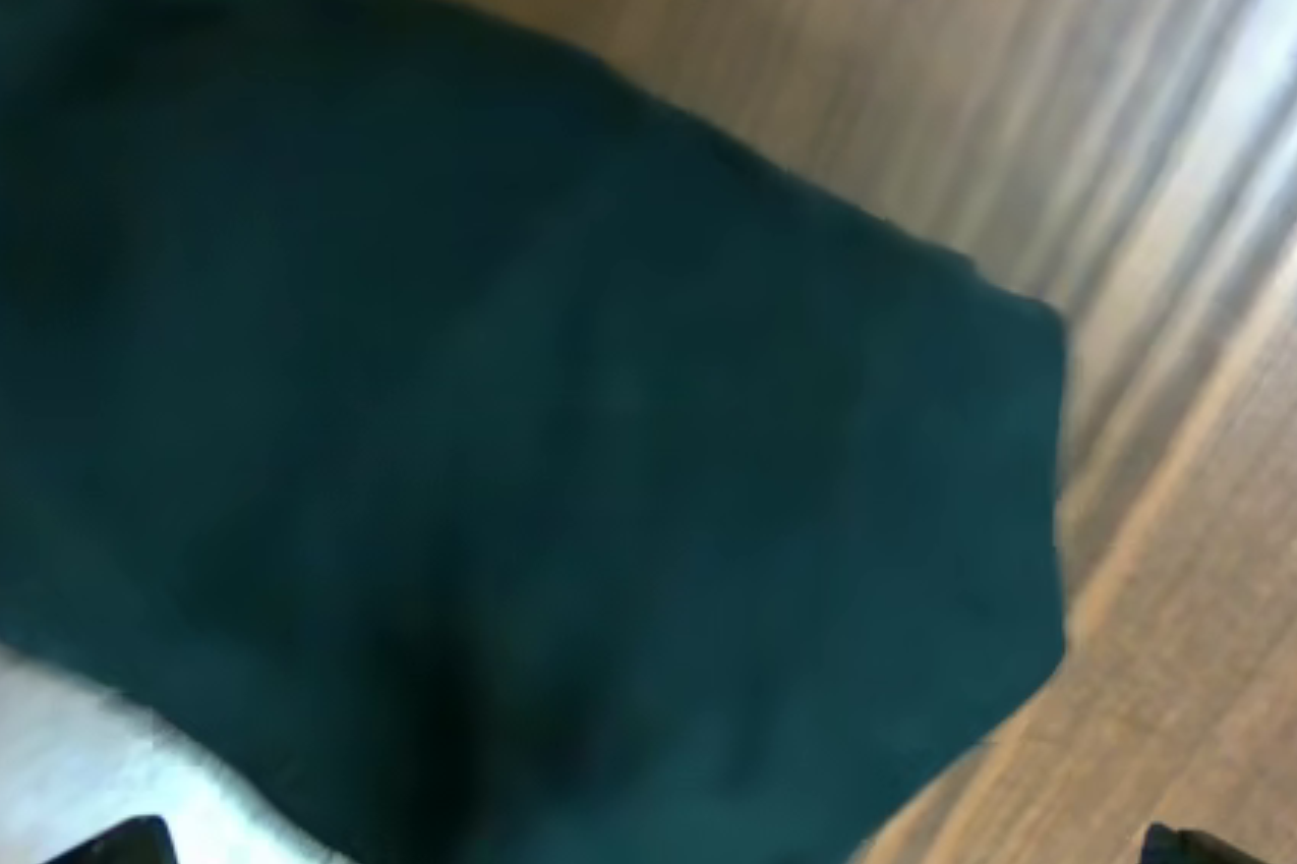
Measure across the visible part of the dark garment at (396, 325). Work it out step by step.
Actual size: about 14.1 cm
Edge pixels: (158, 713), (568, 47)
Apparent size = sqrt((568 - 158)^2 + (713 - 47)^2) = 782 px
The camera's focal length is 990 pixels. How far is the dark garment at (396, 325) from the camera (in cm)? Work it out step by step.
Distance from the camera = focal length * actual size / apparent size = 990 * 14.1 / 782 = 17.9 cm
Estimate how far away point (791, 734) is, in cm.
17.6
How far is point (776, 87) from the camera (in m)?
0.191
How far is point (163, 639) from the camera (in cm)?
17.6
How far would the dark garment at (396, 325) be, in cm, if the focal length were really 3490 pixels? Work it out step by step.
Distance from the camera = focal length * actual size / apparent size = 3490 * 14.1 / 782 = 62.9 cm
